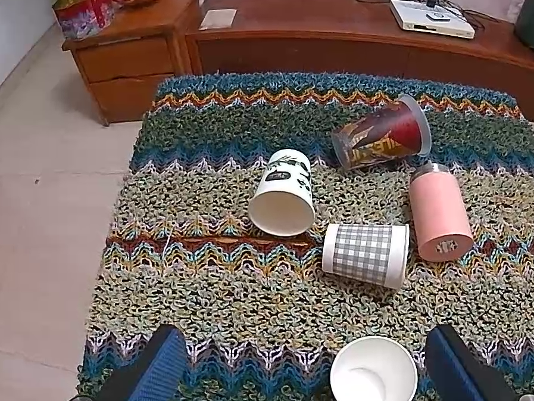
> For someone opposite the camera, to bring the pink tumbler closer to the white panda-print cup at (282, 204), should I say move it to your left or right?
right
> To put a marker next to the white panda-print cup at (282, 204) on the side nearest the pink tumbler, should it go on the right or left of the white panda-print cup at (282, 204) in the photo?
right
> Gust hitting the white patterned cup at (361, 252) on its centre-facing side: would it move right or left in the photo?
right
